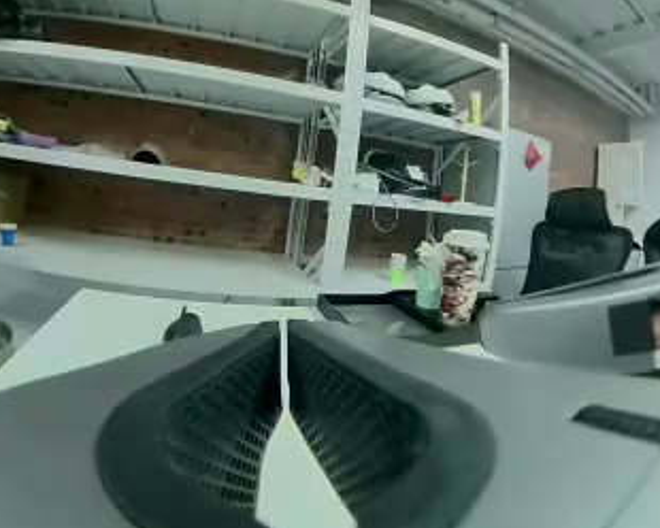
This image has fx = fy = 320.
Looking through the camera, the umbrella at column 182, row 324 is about 44.2 centimeters away.
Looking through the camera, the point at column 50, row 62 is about 84.0 centimeters away.
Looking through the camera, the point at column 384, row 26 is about 120.9 centimeters away.
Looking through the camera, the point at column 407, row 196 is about 146.8 centimeters away.
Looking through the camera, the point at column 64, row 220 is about 142.5 centimeters away.
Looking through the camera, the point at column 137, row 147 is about 149.0 centimeters away.
